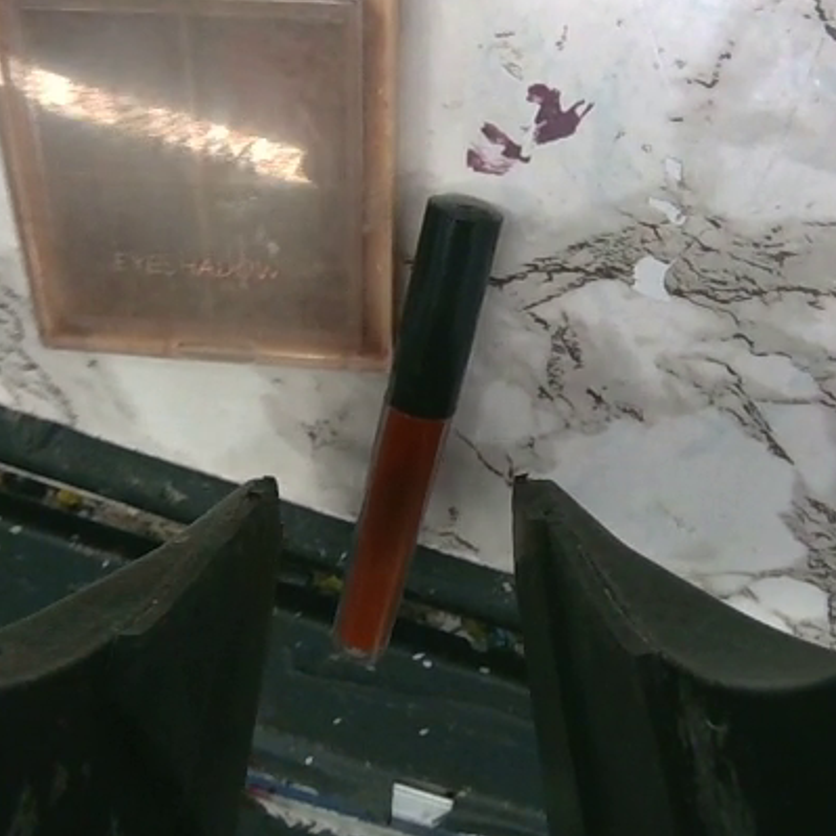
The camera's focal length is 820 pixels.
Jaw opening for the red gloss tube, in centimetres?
1.2

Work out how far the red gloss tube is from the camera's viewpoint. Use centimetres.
13.7

